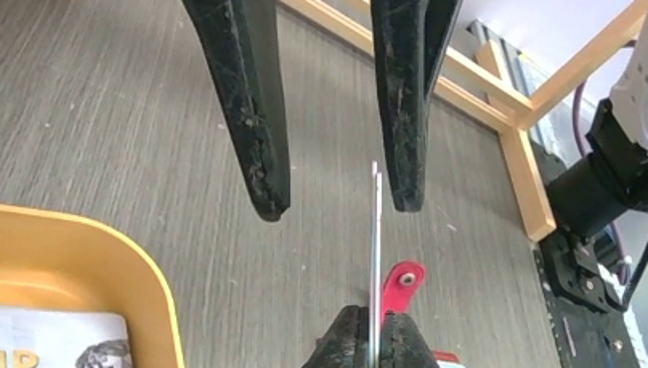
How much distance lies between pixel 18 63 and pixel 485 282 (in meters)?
0.334

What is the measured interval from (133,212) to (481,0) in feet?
1.981

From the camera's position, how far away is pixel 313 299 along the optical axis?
389 mm

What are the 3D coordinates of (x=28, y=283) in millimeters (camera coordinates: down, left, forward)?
(41, 119, 289)

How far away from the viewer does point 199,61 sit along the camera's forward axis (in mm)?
466

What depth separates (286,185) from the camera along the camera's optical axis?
14.8 centimetres

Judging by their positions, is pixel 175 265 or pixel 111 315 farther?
pixel 175 265

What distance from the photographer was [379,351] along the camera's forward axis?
111 mm

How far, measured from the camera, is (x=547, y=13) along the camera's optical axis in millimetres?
844

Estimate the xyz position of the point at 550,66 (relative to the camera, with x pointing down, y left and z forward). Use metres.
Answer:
(-0.152, -0.298, 0.897)

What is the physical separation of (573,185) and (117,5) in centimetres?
39.4

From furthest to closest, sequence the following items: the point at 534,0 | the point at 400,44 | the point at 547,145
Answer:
the point at 534,0, the point at 547,145, the point at 400,44

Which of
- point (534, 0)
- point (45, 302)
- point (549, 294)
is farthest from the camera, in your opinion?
point (534, 0)

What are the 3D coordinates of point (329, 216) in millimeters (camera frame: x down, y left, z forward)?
(21, -5, 444)

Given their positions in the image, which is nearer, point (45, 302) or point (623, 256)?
point (45, 302)

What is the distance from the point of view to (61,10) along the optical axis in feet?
1.374

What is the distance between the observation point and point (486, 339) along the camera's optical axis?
46.1 cm

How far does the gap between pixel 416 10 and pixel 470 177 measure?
47.4 cm

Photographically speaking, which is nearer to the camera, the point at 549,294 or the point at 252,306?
the point at 252,306

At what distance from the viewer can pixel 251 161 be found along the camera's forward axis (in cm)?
14.2

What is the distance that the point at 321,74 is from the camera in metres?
0.550

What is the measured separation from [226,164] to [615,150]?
324mm

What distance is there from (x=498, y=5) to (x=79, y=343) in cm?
69.6
